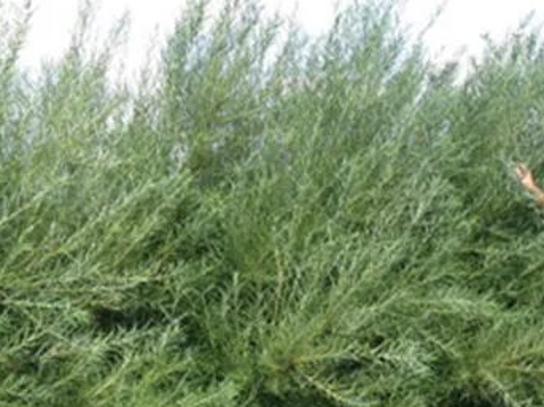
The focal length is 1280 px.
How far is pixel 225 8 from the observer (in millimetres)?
5839

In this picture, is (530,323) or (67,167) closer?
(67,167)

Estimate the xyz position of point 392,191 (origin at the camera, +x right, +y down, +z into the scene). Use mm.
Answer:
(523, -52, 5554)

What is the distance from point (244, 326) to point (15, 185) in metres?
1.26

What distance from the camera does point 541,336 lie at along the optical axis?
5934 millimetres

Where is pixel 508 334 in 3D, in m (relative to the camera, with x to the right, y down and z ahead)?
(1.10, 0.61, 5.88)

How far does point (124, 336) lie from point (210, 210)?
2.16 feet

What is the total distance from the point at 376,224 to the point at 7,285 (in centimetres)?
174

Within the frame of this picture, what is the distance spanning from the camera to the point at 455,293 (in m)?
5.67

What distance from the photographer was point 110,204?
4809mm

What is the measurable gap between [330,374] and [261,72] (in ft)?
4.71

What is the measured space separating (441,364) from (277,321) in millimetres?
1022

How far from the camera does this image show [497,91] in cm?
654

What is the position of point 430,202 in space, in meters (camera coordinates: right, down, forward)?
(0.69, 0.00, 5.52)

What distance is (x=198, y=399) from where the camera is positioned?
4.92 m

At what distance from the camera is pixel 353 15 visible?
19.9 ft

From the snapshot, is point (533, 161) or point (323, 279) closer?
point (323, 279)

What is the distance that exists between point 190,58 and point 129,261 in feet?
3.90

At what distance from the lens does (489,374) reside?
229 inches

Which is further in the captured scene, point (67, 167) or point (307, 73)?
point (307, 73)

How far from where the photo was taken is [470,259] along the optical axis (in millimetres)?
6193
